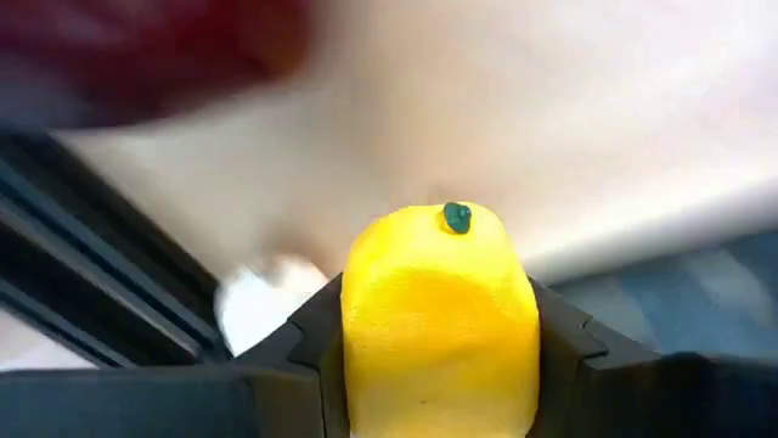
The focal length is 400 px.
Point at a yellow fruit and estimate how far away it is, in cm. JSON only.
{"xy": [441, 326], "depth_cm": 7.2}
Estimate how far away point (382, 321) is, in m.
0.074
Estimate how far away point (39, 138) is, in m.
0.135
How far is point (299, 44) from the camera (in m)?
0.117
